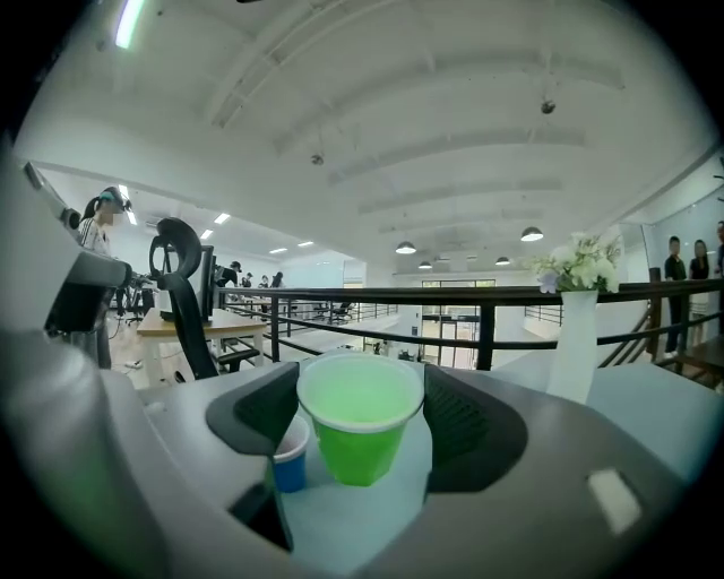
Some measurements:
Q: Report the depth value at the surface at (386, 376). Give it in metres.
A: 0.094 metres
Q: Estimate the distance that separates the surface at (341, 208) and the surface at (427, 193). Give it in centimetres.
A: 254.2 centimetres
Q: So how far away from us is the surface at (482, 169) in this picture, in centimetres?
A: 288.8 centimetres
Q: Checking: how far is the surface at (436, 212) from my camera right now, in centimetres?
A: 476.4 centimetres
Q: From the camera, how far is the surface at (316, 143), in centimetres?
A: 255.6 centimetres
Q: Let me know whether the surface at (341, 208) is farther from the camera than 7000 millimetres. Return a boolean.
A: False
